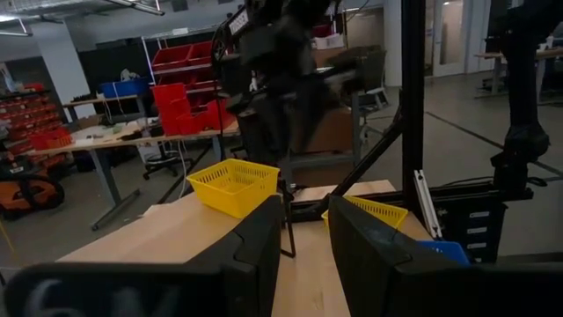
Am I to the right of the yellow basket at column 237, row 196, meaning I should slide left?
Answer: yes
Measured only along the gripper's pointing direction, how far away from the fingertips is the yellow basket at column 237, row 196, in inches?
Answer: 12.7
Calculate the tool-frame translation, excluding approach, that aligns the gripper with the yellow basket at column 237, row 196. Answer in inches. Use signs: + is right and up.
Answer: (-3.4, -6.3)
